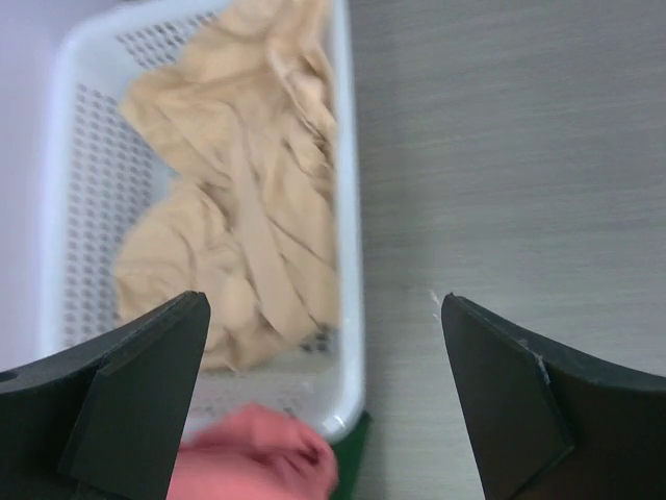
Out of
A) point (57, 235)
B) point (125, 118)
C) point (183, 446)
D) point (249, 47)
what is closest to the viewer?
point (183, 446)

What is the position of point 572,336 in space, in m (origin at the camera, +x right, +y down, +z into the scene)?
(0.196, 0.069, 0.332)

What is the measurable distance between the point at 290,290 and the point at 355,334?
0.075 metres

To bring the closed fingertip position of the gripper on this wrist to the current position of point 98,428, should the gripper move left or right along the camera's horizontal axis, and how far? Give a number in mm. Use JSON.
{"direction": "left", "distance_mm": 42}

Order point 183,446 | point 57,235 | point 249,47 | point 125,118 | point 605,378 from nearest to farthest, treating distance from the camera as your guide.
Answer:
point 605,378 → point 183,446 → point 57,235 → point 249,47 → point 125,118

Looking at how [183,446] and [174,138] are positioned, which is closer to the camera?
[183,446]

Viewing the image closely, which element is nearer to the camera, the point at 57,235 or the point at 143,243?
the point at 57,235

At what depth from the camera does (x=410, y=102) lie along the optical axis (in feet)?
1.273

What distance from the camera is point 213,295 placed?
0.345 m

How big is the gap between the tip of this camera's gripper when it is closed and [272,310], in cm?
18.4

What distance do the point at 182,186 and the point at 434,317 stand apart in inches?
10.21

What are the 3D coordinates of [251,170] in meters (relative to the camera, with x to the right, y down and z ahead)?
(-0.071, -0.071, 0.352)

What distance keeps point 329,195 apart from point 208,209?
4.89 inches

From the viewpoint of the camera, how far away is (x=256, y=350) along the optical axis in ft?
1.159

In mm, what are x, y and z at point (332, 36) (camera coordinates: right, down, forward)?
(-1, -158, 299)

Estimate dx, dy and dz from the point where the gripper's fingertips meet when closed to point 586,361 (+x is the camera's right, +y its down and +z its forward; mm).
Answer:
(56, 5, -65)

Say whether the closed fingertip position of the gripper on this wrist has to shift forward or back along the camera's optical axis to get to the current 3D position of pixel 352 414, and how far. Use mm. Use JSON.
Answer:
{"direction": "forward", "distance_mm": 113}

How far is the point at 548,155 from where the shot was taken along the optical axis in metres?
0.354

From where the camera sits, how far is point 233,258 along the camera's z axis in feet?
1.139

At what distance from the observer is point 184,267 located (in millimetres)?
367

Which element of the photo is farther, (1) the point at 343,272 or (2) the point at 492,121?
(2) the point at 492,121

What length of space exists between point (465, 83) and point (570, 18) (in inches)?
4.19

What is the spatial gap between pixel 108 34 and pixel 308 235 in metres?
0.257

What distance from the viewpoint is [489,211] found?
359 mm

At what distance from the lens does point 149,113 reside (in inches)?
16.21

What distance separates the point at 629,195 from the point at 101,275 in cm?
46.2

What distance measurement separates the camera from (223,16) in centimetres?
34.4
